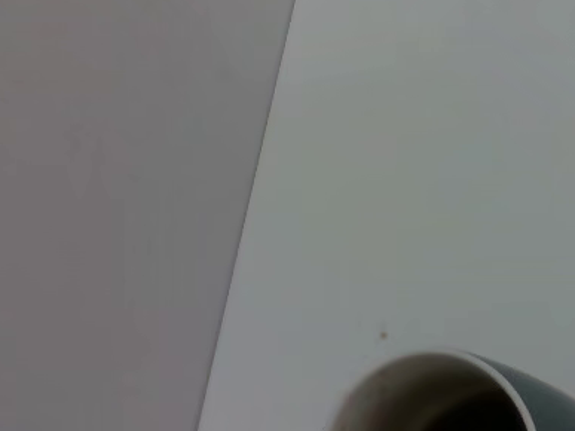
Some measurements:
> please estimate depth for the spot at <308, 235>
About 47.6cm.
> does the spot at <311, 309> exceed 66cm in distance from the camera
No.
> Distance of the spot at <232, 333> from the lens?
About 48.3cm.
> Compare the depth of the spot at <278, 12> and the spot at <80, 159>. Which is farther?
The spot at <278, 12>.
